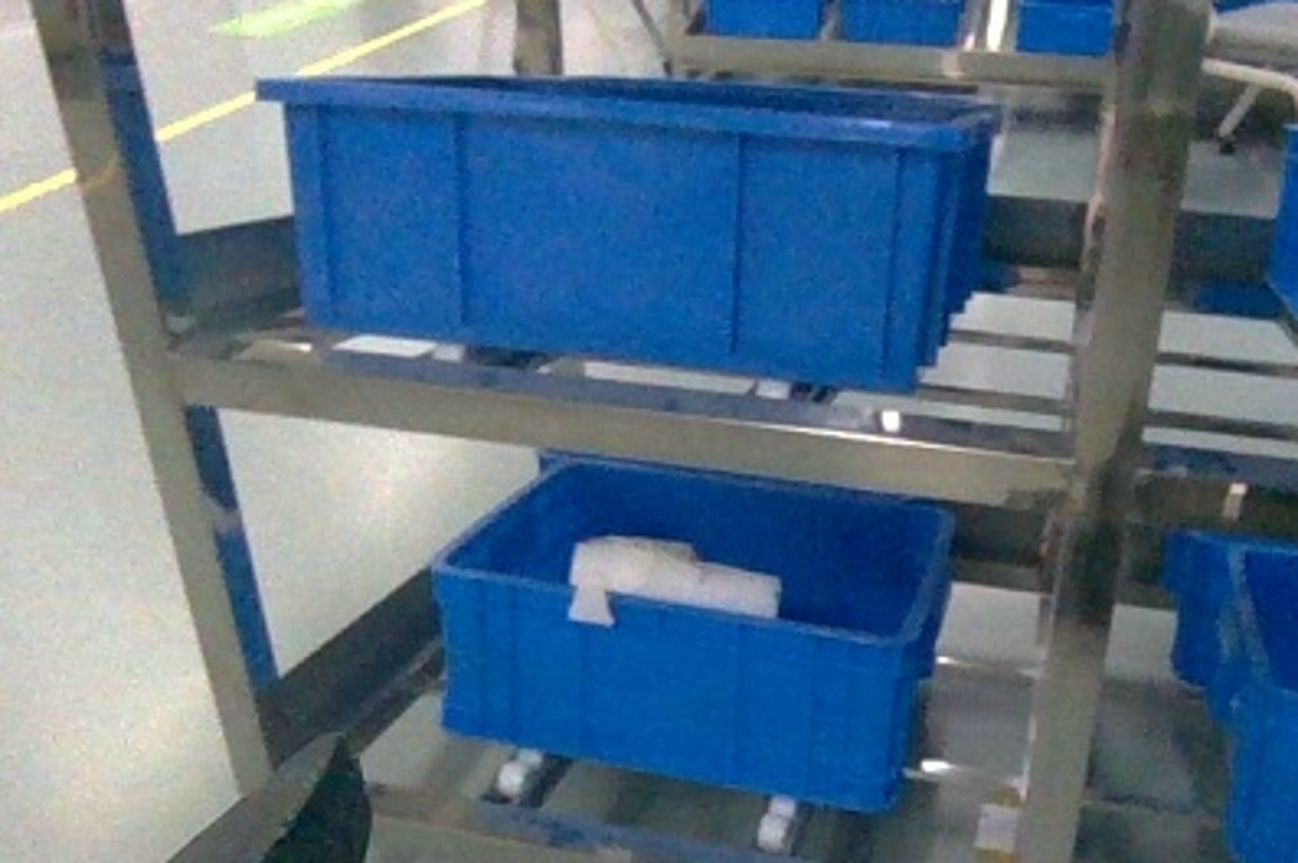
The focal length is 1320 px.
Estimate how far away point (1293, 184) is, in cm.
131.0
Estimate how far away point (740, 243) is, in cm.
85.3
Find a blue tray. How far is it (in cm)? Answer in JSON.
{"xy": [796, 704], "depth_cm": 109.8}
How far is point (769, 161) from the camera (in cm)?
82.9
